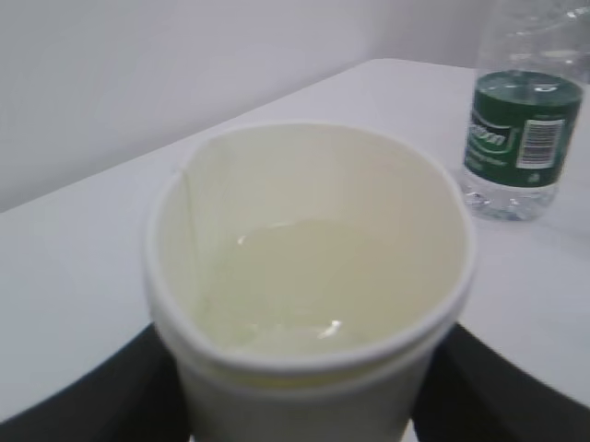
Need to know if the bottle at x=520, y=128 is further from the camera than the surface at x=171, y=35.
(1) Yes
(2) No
2
